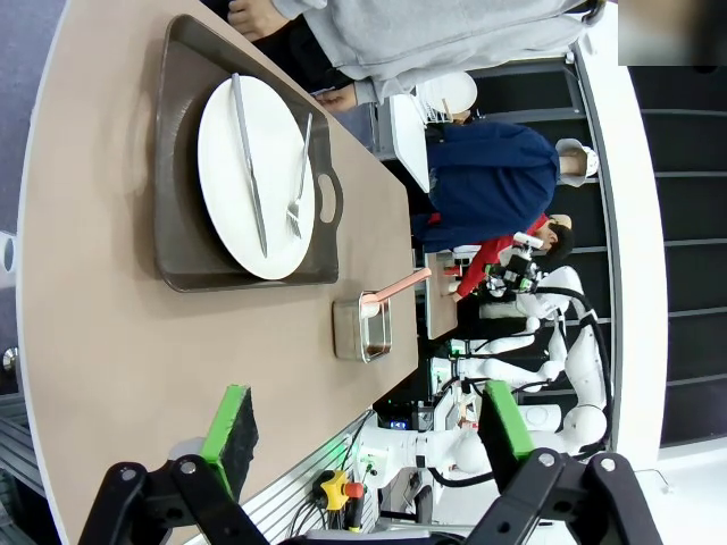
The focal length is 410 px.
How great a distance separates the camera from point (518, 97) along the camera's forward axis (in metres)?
4.070

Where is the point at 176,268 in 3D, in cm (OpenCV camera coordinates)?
(-17.6, -1.0, 36.7)

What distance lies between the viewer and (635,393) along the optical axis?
3392 millimetres

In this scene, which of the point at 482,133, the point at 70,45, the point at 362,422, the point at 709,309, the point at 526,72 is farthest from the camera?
the point at 526,72

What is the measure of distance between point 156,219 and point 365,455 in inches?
38.64

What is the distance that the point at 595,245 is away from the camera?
3.695 meters

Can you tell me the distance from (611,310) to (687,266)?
3.182ft

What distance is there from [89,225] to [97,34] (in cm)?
17.4

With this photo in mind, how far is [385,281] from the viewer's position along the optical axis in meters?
1.023

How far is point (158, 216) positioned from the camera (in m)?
0.336

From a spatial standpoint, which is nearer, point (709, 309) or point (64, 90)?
point (64, 90)

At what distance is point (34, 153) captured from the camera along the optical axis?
0.223 meters

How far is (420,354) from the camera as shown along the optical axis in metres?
2.100

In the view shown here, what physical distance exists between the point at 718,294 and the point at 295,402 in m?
4.528

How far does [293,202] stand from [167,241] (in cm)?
23.6

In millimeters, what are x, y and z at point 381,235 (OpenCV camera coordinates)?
(47, -106, 1007)

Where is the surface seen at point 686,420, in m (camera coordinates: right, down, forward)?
(3.403, 1.488, 3.183)

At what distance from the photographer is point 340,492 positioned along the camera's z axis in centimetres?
87.4

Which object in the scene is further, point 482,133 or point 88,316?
point 482,133

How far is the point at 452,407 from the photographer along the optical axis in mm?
2604

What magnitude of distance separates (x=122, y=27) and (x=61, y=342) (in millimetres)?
286

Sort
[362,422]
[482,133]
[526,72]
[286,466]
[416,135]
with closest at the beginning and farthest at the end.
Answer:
[286,466]
[362,422]
[416,135]
[482,133]
[526,72]
